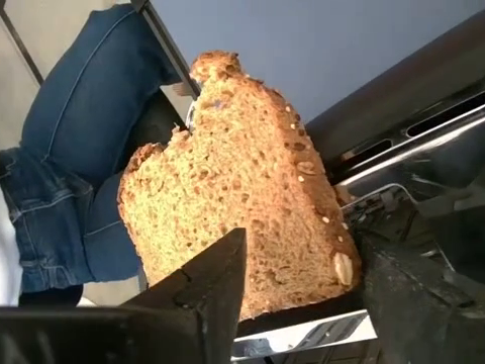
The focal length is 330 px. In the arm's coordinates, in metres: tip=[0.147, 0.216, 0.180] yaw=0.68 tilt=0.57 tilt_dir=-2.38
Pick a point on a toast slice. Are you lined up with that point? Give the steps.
Toast slice: pixel (286, 288)
Spot straight below the gripper: (298, 239)
Gap right in the image ≈ -0.002 m
Gap up in the image ≈ -0.019 m
Image right, in the arm's axes = (cos(yaw), sin(yaw)) = (cos(0.68), sin(0.68)) = (0.778, 0.629)
Image up, in the arm's axes = (-sin(yaw), cos(yaw)) = (-0.629, 0.778)
Move = gap right × image right + gap up × image up = -0.002 × (0.778, 0.629) + (-0.019) × (-0.629, 0.778) = (0.010, -0.016) m
Goal = tip + move = (0.147, 0.216) + (0.010, -0.016) = (0.157, 0.200) m
Length of the move = √(0.010² + (-0.016)²) = 0.019 m
Lined up (within 0.02 m)? 0.019 < 0.02, so yes
